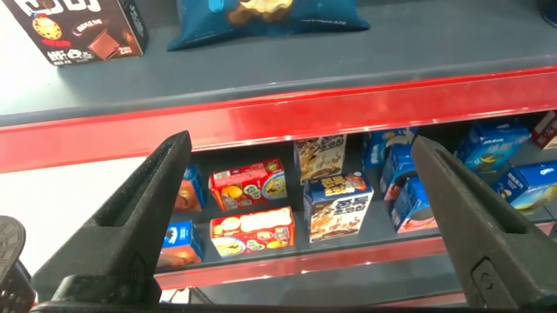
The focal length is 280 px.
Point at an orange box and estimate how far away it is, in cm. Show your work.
Position in the image: (256, 231)
Endpoints: (212, 239), (294, 225)
Size in pixels = sqrt((294 - 212)^2 + (239 - 225)^2) = 83 px
Physical size: about 15.4 cm
Depth = focal length * physical size / size in pixels = 280 * 15.4 / 83 = 52.0 cm
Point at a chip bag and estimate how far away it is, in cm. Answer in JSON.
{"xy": [218, 21], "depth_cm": 25.8}
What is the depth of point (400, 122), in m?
0.261
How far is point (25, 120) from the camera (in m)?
0.246
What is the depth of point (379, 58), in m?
0.263
